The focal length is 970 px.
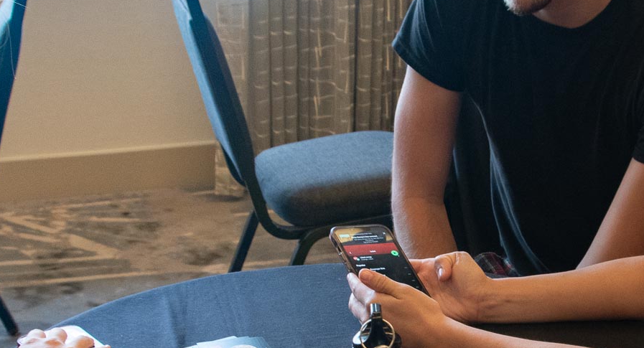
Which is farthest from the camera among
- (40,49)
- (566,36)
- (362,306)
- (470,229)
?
(40,49)

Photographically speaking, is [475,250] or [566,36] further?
[475,250]

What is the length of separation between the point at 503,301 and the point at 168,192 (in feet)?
9.02

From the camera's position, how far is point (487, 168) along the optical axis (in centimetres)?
200

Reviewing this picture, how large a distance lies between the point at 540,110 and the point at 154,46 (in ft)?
7.81

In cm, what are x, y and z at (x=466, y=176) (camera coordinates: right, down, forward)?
(30, 0, 201)

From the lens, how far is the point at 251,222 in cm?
256

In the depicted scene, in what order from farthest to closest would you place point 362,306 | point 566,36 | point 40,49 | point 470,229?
1. point 40,49
2. point 470,229
3. point 566,36
4. point 362,306

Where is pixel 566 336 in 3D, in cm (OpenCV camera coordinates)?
(32, 21, 125)

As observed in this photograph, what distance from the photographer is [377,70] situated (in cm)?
380

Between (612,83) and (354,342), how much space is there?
3.11 ft

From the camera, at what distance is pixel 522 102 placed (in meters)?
1.69

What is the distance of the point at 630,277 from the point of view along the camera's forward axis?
1.33 metres

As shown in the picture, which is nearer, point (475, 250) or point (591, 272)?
point (591, 272)

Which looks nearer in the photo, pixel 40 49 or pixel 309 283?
pixel 309 283

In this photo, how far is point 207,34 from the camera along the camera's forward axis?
2.28m

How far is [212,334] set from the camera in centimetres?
128

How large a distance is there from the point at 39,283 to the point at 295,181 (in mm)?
1119

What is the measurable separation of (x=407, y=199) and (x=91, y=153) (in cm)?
228

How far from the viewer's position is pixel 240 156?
2401mm

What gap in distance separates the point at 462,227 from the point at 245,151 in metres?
0.61

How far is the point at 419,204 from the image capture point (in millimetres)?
1819

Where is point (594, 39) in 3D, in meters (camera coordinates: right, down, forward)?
(0.45, -0.22, 1.58)
